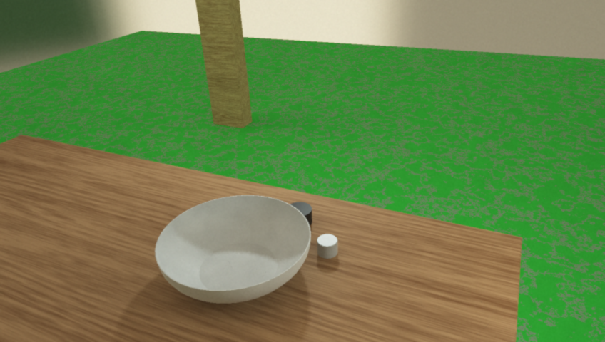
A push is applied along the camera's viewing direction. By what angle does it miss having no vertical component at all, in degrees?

29

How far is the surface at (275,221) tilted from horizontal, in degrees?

46

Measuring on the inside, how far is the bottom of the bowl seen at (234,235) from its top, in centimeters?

6.1

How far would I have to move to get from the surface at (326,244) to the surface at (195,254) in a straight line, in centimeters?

21.2

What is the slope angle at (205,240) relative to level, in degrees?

33

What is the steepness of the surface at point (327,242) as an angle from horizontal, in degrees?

2

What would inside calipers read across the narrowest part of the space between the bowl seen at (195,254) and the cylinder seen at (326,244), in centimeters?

2.3

